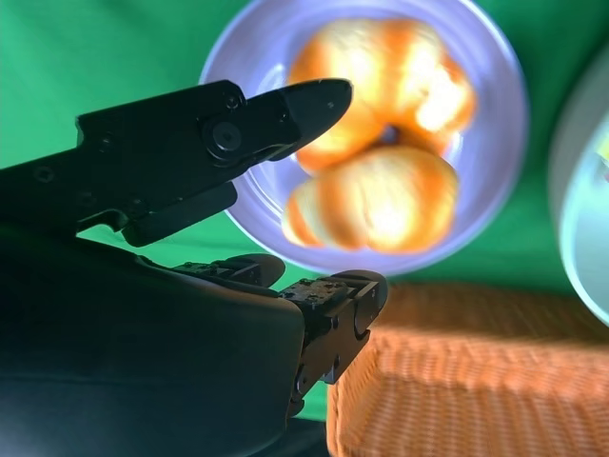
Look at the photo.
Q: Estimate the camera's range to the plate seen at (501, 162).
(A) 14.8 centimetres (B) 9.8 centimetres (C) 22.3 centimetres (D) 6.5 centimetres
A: (C) 22.3 centimetres
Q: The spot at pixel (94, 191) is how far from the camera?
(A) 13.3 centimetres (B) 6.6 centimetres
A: (B) 6.6 centimetres
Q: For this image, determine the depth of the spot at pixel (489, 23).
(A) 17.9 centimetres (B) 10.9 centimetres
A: (A) 17.9 centimetres
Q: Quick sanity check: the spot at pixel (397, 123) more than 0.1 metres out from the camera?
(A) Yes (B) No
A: (A) Yes
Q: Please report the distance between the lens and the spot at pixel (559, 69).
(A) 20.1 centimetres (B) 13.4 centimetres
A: (A) 20.1 centimetres
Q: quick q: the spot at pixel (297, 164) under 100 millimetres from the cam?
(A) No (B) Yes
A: (A) No
